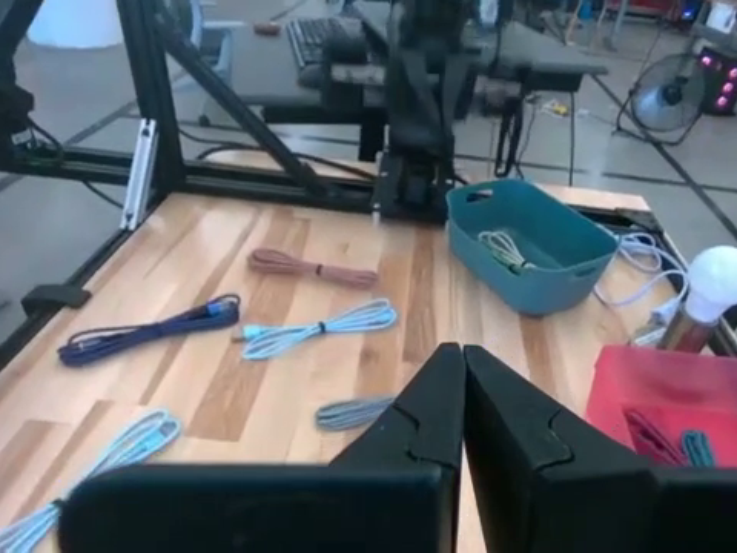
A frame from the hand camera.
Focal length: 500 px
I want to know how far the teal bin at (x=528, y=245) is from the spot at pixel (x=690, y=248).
about 7.6 feet
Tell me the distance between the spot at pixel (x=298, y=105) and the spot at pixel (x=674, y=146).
about 12.1 feet
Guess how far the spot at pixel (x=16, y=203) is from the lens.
about 7.6 feet
